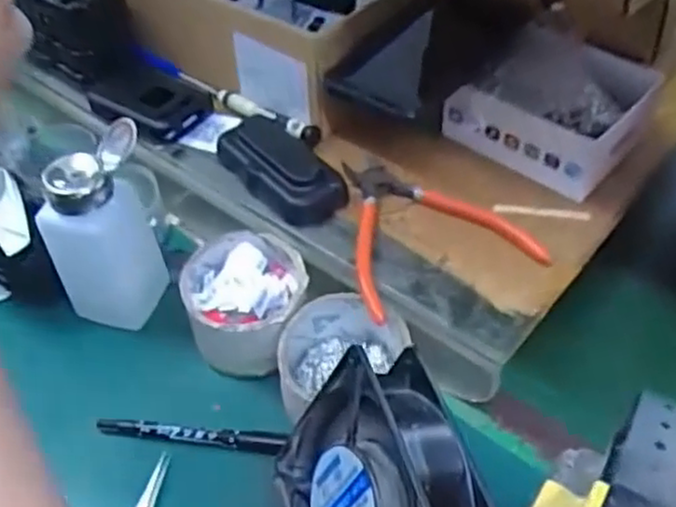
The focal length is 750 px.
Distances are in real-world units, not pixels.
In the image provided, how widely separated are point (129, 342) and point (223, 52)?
233 mm

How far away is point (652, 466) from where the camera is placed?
284 mm

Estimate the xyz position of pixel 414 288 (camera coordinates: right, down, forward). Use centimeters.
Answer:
(4.9, 2.2, 47.7)

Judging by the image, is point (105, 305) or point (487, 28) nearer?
point (105, 305)

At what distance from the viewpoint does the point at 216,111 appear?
59.8cm

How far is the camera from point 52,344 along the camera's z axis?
512 millimetres

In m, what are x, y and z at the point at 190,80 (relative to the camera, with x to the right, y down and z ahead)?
(-0.121, -0.141, 0.612)

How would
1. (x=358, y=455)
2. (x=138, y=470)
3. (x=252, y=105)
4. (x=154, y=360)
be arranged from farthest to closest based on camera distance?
(x=252, y=105), (x=154, y=360), (x=138, y=470), (x=358, y=455)

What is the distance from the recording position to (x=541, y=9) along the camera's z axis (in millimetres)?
594

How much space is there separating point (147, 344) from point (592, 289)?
314 millimetres

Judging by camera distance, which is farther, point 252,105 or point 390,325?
point 252,105

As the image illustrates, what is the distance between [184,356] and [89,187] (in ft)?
0.448

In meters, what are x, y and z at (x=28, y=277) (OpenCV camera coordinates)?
(-0.219, 0.017, 0.529)

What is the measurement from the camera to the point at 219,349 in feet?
1.569

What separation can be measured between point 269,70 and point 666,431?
0.380 metres

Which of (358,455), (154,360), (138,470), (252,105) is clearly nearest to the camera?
(358,455)

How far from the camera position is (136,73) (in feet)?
1.961

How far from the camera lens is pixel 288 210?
1.690ft

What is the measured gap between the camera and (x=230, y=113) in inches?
23.46

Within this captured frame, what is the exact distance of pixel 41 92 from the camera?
0.629 metres

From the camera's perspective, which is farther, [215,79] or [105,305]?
[215,79]

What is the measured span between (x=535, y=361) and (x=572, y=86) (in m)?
0.193

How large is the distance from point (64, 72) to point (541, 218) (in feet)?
1.298
